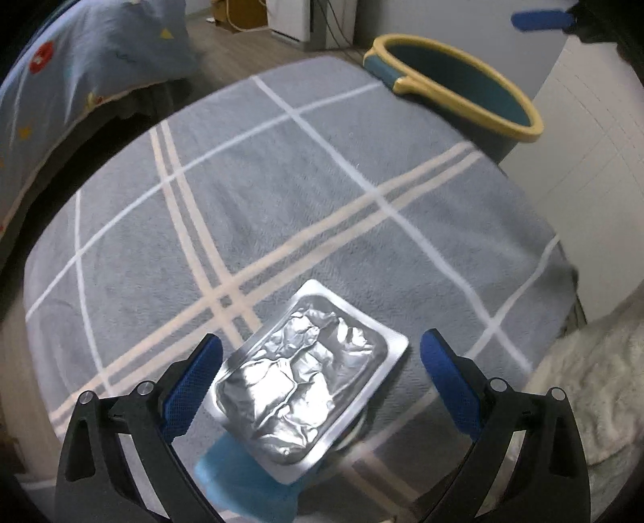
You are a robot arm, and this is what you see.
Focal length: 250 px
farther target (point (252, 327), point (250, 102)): point (250, 102)
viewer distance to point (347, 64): 0.241 m
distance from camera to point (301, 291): 0.142 m
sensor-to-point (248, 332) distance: 0.138 m
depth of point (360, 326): 0.130 m
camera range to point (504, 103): 0.262 m
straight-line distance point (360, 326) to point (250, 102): 0.238 m
